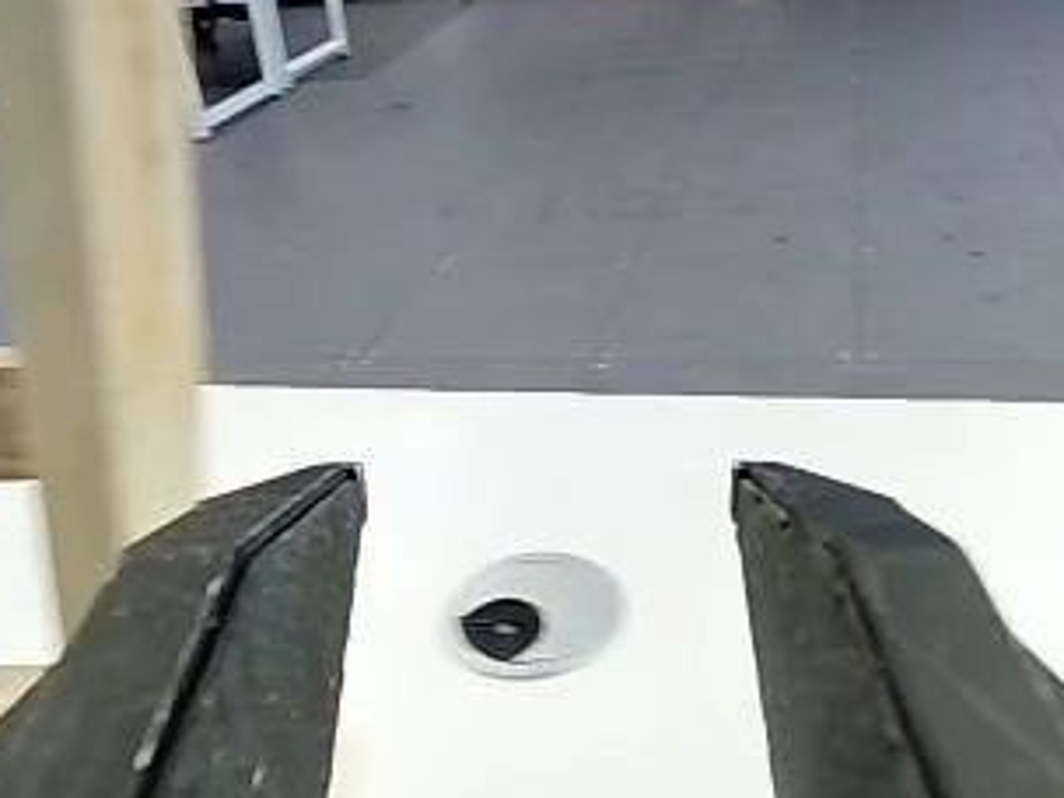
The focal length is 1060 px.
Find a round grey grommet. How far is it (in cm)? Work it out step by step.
Position in the image: (526, 617)
Edge pixels: (449, 616), (621, 616)
Size in the image = 621 - 449 = 172 px
Real size: about 4.9 cm
Depth = focal length * real size / size in the image = 1060 * 4.9 / 172 = 30.2 cm
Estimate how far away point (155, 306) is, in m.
0.194
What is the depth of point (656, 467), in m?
0.350
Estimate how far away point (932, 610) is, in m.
0.067
